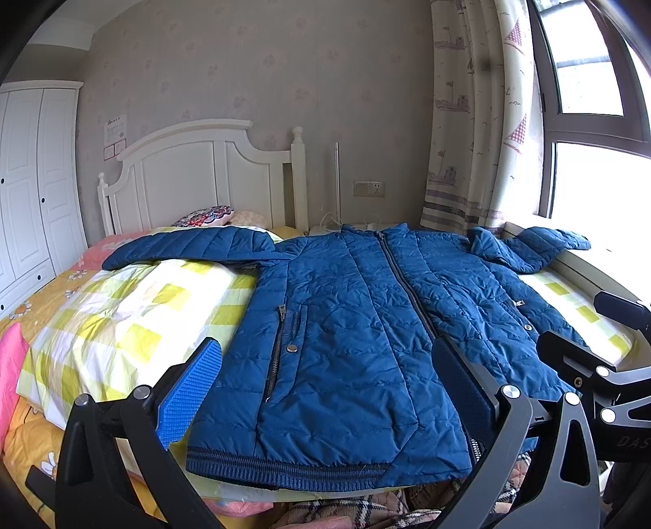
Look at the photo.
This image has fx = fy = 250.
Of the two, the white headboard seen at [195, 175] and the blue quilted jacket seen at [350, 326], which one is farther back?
the white headboard
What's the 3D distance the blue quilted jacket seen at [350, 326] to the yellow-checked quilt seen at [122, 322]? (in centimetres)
approx. 34.5 centimetres
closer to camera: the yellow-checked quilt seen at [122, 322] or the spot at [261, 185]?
the yellow-checked quilt seen at [122, 322]
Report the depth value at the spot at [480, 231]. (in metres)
approx. 0.571 metres
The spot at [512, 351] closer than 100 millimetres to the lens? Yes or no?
no
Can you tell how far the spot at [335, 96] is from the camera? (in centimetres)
approx. 114.4 centimetres
